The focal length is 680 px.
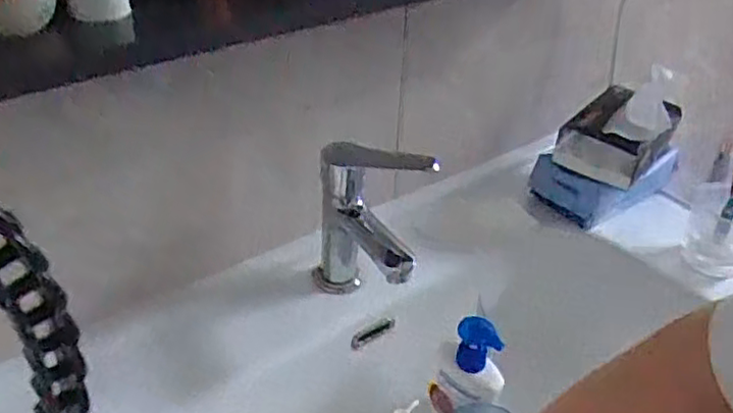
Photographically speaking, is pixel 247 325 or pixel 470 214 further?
pixel 470 214

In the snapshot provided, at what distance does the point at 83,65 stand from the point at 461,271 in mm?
466

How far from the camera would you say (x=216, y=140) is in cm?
65.8

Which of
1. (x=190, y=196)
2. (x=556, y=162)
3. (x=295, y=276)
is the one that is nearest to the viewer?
(x=190, y=196)

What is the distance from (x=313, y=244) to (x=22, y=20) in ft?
1.335

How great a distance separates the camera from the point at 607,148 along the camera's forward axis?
2.555ft

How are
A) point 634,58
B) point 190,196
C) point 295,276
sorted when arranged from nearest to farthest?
1. point 190,196
2. point 295,276
3. point 634,58

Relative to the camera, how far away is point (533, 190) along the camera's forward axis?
0.852 meters

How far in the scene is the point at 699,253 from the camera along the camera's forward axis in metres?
0.780

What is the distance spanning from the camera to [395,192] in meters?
0.839

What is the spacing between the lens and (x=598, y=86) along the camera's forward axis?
3.213 ft

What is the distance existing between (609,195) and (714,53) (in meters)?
0.423

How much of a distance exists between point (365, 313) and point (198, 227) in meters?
0.201

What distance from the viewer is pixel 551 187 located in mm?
840

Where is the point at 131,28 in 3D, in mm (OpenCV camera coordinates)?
(-162, -123, 473)

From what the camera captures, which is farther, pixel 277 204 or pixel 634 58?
pixel 634 58

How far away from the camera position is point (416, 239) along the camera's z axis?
30.97 inches

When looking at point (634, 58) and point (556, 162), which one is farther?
point (634, 58)

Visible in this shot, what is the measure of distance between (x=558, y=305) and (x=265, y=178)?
355 millimetres

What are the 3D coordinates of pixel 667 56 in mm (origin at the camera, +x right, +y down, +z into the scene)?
(442, -220, 1009)

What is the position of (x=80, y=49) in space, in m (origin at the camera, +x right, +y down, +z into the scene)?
(-0.190, -0.104, 0.455)

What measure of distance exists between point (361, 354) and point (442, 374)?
0.089 meters

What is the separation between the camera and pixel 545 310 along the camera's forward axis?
767 millimetres
